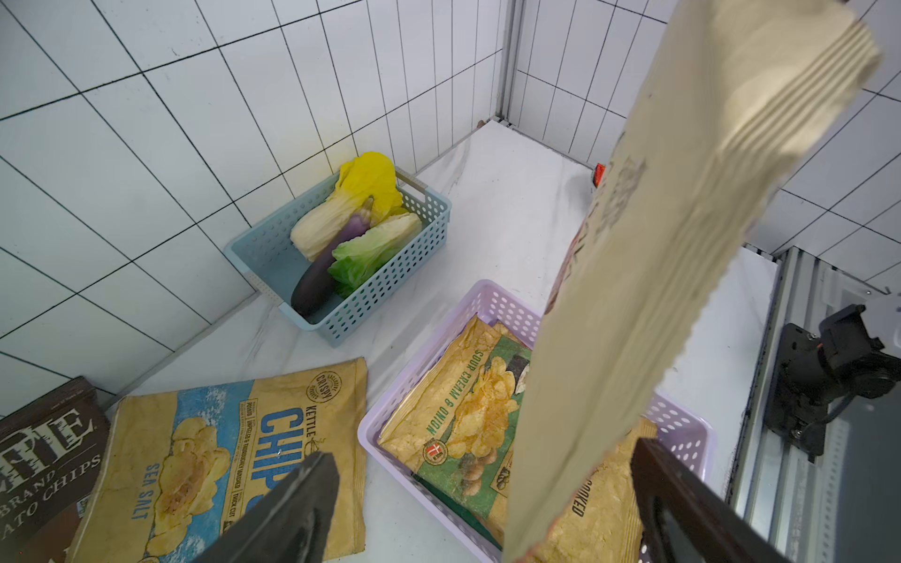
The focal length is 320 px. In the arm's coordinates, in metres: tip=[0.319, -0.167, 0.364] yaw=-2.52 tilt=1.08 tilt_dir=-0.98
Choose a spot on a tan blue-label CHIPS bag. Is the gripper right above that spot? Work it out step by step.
Tan blue-label CHIPS bag: at (219, 453)
Going straight down, the gripper lands at: (451, 504)
Error right in the image ~ -0.280 m
Error up in the image ~ 0.050 m
Image right, in the arm's axes = (cos(yaw), sin(yaw)) = (cos(-2.52), sin(-2.52)) = (-0.813, -0.582)
Image up, in the arm's axes = (-sin(yaw), cos(yaw)) = (0.582, -0.813)
Move = error right * image right + error up * image up = -0.280 * (-0.813, -0.582) + 0.050 * (0.582, -0.813) = (0.257, 0.122) m
New position = tip + move = (0.319, -0.167) + (0.257, 0.122) = (0.576, -0.045) m
Length of the move = sqrt(0.257**2 + 0.122**2) = 0.284 m
Lined up (within 0.02 m)? 0.284 >= 0.02, so no
